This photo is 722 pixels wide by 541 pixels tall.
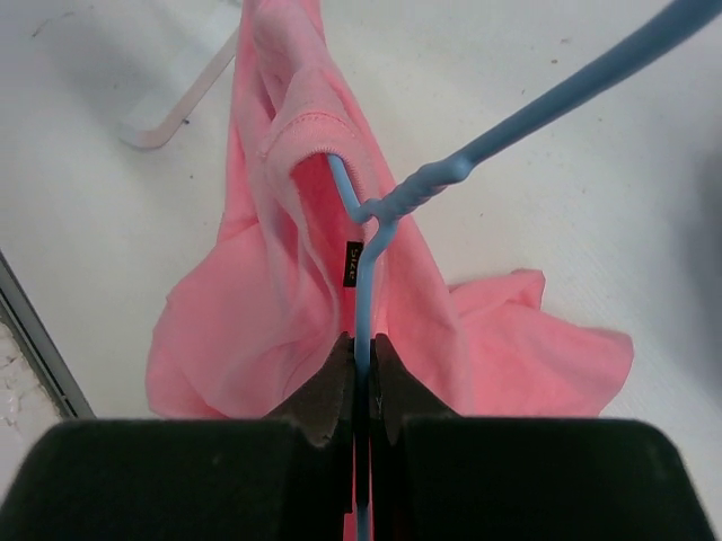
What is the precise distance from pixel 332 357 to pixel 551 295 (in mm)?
281

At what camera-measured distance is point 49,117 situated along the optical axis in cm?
38.3

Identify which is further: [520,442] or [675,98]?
[675,98]

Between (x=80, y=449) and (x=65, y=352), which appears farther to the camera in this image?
(x=65, y=352)

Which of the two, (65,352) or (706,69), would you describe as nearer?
(65,352)

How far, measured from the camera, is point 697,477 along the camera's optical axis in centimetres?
31.7

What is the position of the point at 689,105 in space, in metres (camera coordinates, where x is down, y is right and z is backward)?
(-0.156, 0.301, -0.399)

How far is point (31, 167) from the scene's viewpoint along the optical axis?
0.371 meters

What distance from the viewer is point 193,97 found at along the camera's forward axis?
1.251 ft

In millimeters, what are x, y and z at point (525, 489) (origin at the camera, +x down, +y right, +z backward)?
(15, 11, -30)

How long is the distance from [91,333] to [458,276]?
286mm

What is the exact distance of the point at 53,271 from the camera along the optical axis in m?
0.349

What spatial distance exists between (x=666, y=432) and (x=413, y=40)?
15.37 inches

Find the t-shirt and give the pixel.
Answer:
[282,304]

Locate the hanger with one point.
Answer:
[363,295]

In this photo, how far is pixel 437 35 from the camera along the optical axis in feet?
1.352

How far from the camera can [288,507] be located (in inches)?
1.36

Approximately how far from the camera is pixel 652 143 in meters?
0.388
